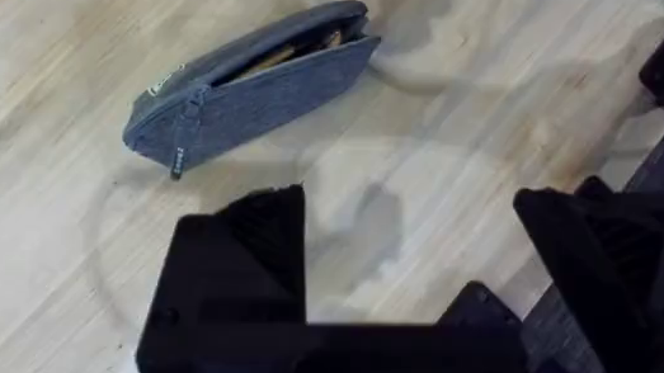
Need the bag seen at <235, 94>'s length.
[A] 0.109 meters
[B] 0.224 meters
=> B
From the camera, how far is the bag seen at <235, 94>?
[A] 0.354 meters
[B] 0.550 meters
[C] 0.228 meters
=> A
